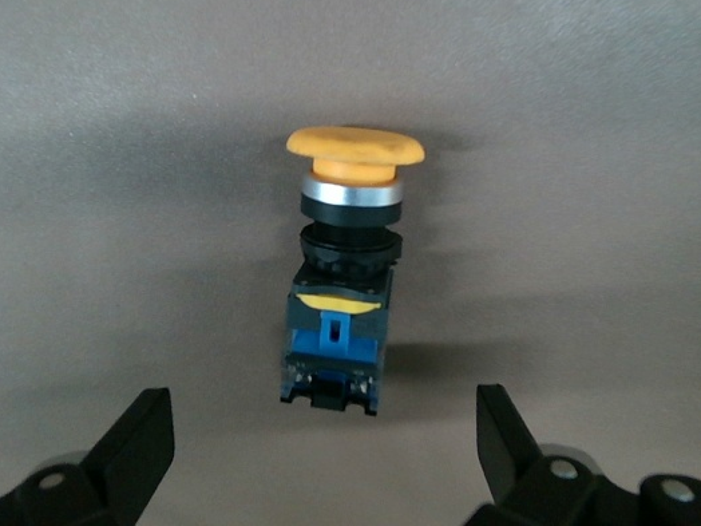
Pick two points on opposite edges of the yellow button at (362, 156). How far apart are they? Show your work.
Real size ≈ 3.1 cm
Opposite edges: (309, 156), (423, 156)
Size in pixels = 423 - 309 = 114 px
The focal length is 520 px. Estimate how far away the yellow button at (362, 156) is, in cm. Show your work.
Depth = focal length * real size / size in pixels = 520 * 3.1 / 114 = 14.1 cm
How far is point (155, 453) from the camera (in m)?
0.14
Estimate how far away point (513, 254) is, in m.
0.17
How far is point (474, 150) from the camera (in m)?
0.16
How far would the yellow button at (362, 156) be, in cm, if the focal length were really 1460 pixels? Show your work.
Depth = focal length * real size / size in pixels = 1460 * 3.1 / 114 = 39.7 cm
